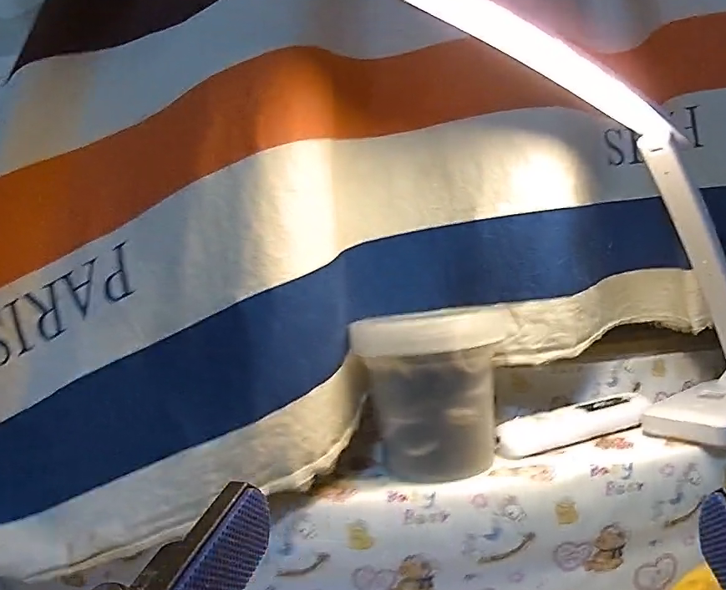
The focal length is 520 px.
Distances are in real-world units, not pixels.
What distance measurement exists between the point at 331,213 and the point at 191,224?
0.091 meters

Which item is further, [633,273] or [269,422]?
[633,273]

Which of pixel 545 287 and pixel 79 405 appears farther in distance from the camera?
pixel 545 287

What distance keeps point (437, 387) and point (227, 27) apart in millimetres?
272

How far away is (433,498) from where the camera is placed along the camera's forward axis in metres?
0.299

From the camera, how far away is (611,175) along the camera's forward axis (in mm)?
405

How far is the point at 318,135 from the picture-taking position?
313 millimetres

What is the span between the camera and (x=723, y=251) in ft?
1.035

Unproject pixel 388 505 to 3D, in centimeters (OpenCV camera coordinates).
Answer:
(1.2, 12.9, 29.9)

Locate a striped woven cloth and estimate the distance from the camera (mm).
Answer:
[232, 156], 290 mm

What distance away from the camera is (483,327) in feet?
1.023

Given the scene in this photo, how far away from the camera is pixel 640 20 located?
35.5cm

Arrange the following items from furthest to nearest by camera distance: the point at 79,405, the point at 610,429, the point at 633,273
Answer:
the point at 633,273, the point at 610,429, the point at 79,405

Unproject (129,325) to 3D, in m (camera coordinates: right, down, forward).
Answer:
(-0.142, 0.015, 0.287)

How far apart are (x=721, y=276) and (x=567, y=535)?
8.72 inches

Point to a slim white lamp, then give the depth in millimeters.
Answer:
(713, 404), 310 millimeters

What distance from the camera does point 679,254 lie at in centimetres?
36.7

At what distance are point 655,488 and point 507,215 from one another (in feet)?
0.726

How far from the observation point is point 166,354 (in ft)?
0.933
